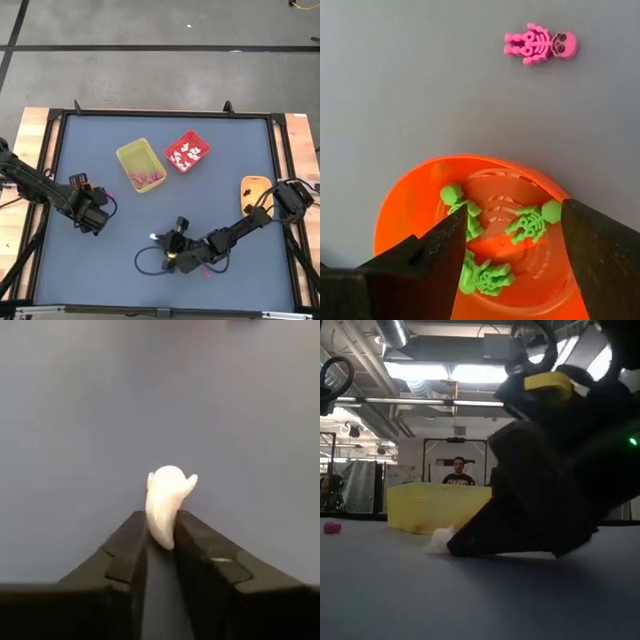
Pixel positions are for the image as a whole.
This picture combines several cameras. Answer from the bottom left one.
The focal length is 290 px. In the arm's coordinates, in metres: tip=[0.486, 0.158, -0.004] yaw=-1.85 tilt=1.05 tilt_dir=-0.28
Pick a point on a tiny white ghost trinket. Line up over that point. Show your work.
Tiny white ghost trinket: at (168, 502)
Going straight down, the gripper lands at: (161, 532)
Offset right in the picture ≈ 0.004 m
Offset up in the picture ≈ 0.009 m
Picture right, in the arm's axes = (cos(yaw), sin(yaw)) = (cos(-1.85), sin(-1.85)) = (-0.276, -0.961)
Picture up, in the arm's axes = (-sin(yaw), cos(yaw)) = (0.961, -0.276)
Move = offset right × picture right + offset up × picture up = 0.004 × (-0.276, -0.961) + 0.009 × (0.961, -0.276) = (0.008, -0.006) m
Goal = tip + move = (0.486, 0.158) + (0.008, -0.006) = (0.494, 0.152) m
Length of the move = √(0.008² + (-0.006)²) = 0.010 m
Already lined up (within 0.02 m)? 0.010 < 0.02, so yes
